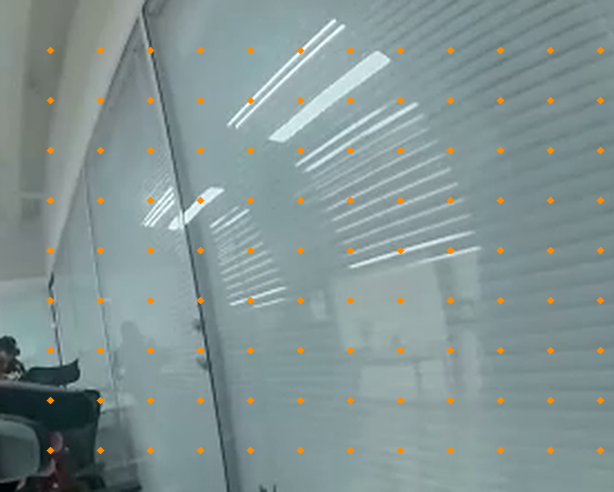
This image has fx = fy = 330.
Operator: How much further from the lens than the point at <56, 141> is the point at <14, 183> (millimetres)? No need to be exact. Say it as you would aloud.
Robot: four hundred sixty-three millimetres
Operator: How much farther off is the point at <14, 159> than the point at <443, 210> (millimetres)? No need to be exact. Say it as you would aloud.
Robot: two thousand seventy-nine millimetres
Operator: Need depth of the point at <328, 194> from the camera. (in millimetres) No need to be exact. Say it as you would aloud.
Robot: six hundred six millimetres
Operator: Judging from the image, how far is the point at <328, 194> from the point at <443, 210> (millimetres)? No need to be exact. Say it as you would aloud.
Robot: one hundred ninety-three millimetres
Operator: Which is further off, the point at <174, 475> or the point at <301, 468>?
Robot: the point at <174, 475>
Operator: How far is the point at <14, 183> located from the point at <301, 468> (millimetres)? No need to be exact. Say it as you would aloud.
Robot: four thousand six millimetres
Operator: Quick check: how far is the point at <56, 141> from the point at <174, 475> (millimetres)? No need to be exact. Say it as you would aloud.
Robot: two thousand seven hundred ninety-three millimetres
